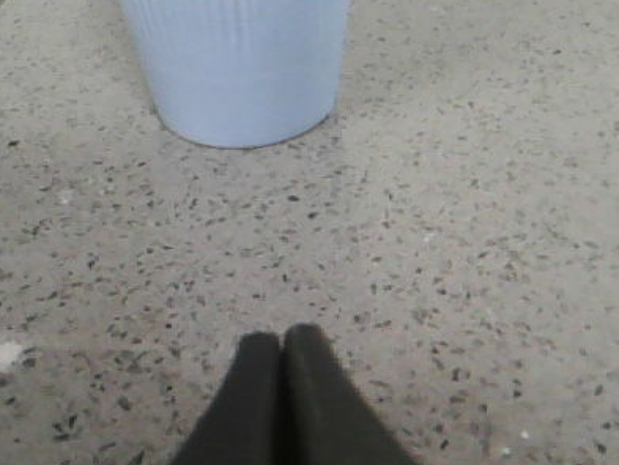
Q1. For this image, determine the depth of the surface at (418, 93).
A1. Approx. 24.3 centimetres

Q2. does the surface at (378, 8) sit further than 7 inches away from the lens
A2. Yes

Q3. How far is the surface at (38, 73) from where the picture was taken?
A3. Approx. 25.9 centimetres

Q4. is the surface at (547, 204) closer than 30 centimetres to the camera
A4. Yes

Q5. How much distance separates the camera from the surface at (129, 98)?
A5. Approx. 24.5 centimetres

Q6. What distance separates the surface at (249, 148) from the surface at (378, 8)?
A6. Approx. 10.2 centimetres

